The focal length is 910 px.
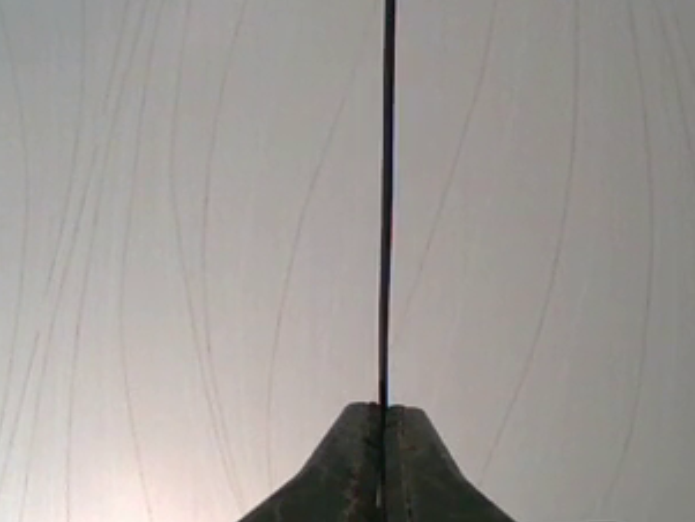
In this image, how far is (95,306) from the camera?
2.409 feet

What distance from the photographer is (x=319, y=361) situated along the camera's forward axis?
0.695m

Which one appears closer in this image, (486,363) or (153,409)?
(486,363)

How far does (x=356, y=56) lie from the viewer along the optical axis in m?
0.691

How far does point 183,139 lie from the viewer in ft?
2.360

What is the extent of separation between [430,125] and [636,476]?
300mm

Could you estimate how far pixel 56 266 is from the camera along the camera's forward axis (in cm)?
74.2

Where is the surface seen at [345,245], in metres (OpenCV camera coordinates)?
(-0.001, -0.011, 0.692)

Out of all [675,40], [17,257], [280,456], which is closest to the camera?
[675,40]

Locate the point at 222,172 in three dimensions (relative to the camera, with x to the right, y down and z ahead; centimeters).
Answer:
(-9.6, -6.8, 71.2)

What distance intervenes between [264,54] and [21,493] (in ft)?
1.334

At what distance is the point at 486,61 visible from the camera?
670 millimetres

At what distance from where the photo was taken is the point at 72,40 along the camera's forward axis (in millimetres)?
739

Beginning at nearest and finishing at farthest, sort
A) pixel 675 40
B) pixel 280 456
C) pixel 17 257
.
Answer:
1. pixel 675 40
2. pixel 280 456
3. pixel 17 257

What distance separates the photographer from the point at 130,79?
72.9cm

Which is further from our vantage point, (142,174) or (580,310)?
(142,174)

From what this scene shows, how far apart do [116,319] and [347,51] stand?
0.910 ft

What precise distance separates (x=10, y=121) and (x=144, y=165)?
121 millimetres

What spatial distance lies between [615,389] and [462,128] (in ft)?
0.728

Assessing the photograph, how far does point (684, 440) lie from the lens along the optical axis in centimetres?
63.8

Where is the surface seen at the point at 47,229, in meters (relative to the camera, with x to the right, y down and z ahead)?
(-0.241, -0.024, 0.744)

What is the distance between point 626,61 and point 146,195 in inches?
14.87

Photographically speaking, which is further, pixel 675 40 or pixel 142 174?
pixel 142 174
